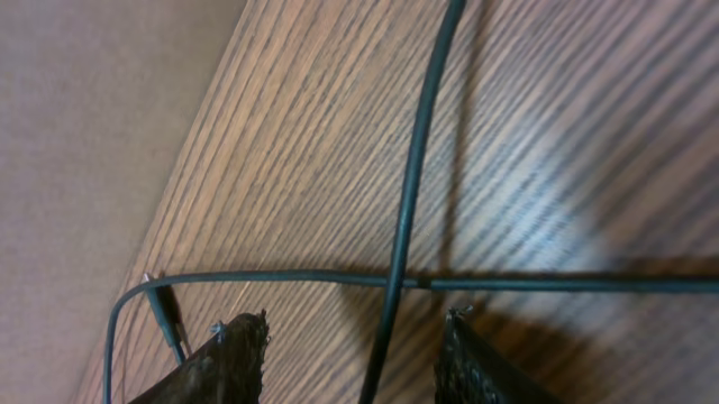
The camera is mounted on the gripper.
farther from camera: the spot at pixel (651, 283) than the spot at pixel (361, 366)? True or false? false
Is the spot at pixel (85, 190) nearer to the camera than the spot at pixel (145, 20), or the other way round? the spot at pixel (145, 20)
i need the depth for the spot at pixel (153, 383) 20.0 cm
